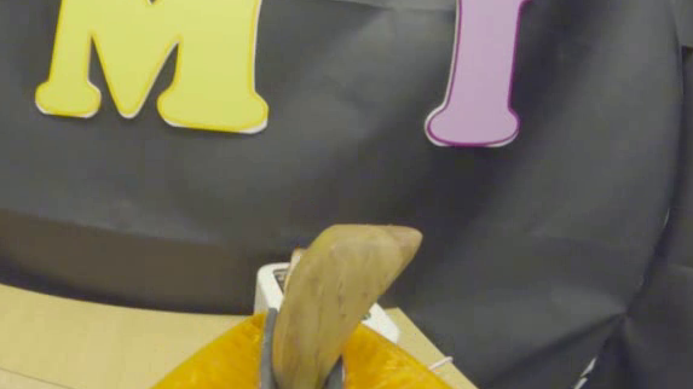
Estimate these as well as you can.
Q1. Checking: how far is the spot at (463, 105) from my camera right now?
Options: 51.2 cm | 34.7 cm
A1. 51.2 cm

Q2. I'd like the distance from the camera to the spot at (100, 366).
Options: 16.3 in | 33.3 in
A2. 16.3 in

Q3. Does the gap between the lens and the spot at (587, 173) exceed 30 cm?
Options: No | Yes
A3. Yes

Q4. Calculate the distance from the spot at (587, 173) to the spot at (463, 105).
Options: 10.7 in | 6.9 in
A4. 10.7 in

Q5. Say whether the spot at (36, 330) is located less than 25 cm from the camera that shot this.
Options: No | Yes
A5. No

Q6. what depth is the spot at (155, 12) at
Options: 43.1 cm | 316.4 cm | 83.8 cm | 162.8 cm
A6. 43.1 cm

